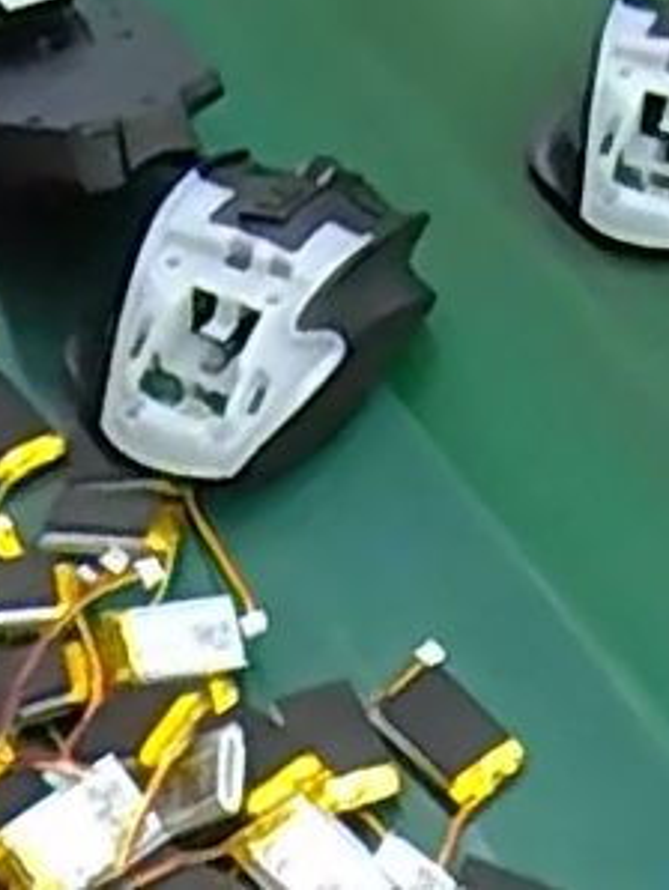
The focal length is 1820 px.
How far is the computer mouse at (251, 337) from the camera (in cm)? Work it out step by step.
Edge pixels: (88, 315), (426, 315)
Physical size ≈ 8.9 cm
Size in the image = 426 - 88 = 338 px
Distance from the camera = focal length · physical size / size in the image = 1820 · 8.9 / 338 = 47.9 cm
